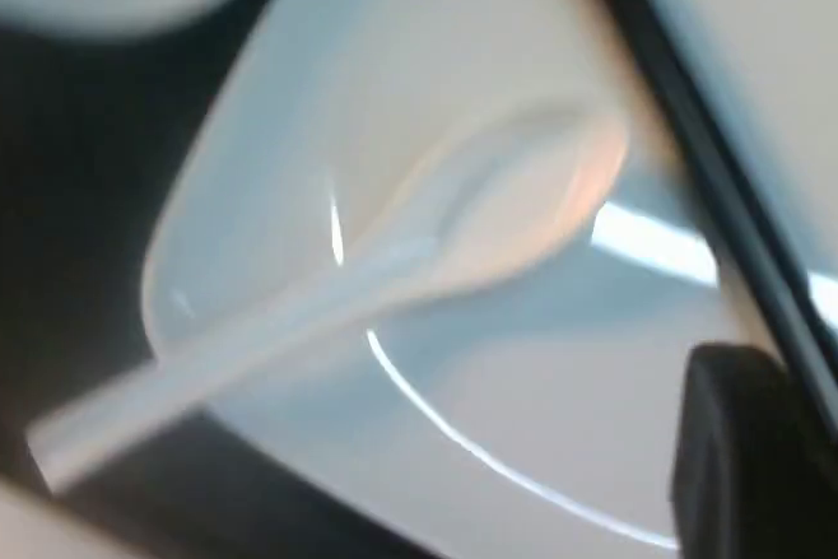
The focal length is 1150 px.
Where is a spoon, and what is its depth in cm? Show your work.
Pixel: (497, 198)
Edge pixels: (30, 426), (627, 141)
Size in the image = √((627 - 30)² + (426 - 141)²) = 662 px
Real size ≈ 17.6 cm
Distance from the camera = focal length × real size / size in the image = 1150 × 17.6 / 662 = 30.6 cm
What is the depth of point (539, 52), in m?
0.323
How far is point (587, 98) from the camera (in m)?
0.319
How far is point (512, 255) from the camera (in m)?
0.308
